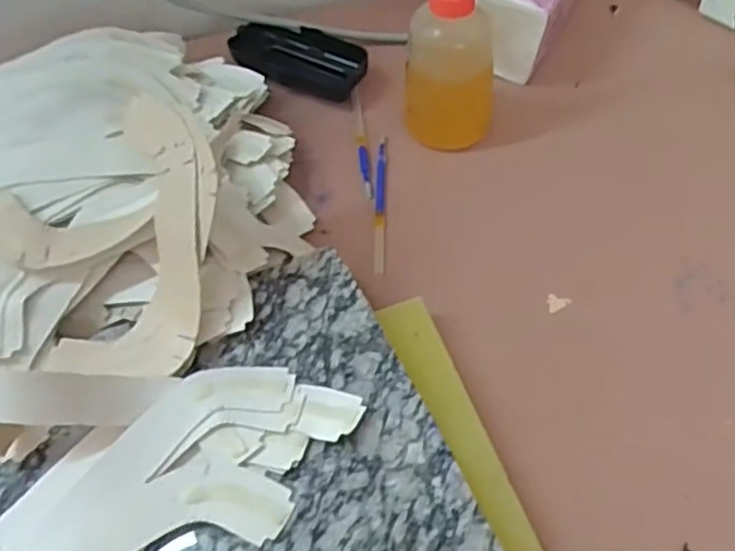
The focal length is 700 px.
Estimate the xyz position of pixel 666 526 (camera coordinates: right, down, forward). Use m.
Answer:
(0.156, 0.131, 0.356)

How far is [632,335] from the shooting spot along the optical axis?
425 millimetres

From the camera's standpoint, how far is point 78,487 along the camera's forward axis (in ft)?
1.139

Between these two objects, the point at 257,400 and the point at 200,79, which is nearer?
the point at 257,400

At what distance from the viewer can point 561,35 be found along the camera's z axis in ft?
1.916

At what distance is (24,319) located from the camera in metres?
0.392

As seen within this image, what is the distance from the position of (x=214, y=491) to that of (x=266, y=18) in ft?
1.280

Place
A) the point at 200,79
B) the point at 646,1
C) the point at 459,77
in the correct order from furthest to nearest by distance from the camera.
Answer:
the point at 646,1
the point at 200,79
the point at 459,77

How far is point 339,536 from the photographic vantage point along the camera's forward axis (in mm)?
334

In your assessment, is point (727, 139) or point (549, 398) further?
point (727, 139)

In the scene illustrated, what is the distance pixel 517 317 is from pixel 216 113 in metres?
0.245

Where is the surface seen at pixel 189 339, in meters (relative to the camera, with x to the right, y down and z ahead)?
(-0.093, 0.034, 0.379)

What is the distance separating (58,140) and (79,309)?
0.321ft

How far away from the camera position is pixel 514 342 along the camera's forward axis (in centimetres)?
42.3

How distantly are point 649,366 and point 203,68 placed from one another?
0.383 meters

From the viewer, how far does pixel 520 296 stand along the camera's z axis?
1.452 ft

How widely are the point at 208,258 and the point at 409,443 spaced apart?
0.157 metres

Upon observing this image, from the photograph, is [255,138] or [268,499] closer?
[268,499]

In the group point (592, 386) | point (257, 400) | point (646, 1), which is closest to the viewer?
point (257, 400)

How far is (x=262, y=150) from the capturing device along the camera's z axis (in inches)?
19.12

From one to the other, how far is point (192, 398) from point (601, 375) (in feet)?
0.765

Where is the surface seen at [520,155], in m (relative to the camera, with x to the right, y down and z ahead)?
(0.112, -0.087, 0.506)

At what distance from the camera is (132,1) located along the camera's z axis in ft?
2.144
